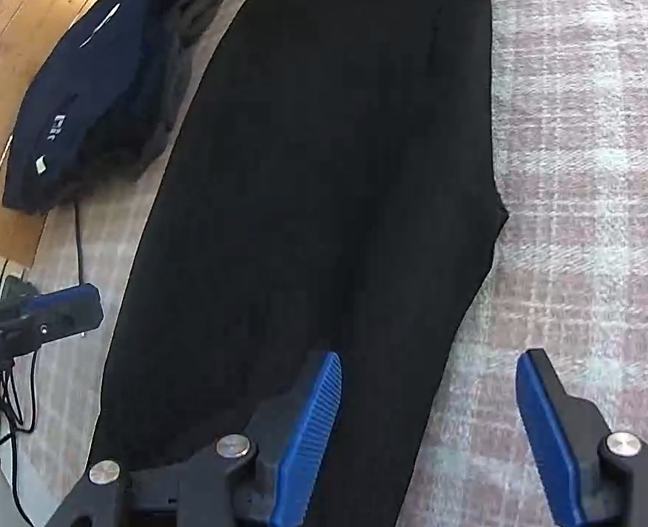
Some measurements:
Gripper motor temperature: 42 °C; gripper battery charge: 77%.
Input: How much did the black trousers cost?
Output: Can't tell from the photo
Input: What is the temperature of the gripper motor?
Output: The gripper motor is at 42 °C.
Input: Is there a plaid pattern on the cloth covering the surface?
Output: Yes, the cloth has a plaid pattern.
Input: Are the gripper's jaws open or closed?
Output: Open
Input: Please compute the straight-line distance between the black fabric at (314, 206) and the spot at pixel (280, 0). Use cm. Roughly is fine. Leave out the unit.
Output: 18
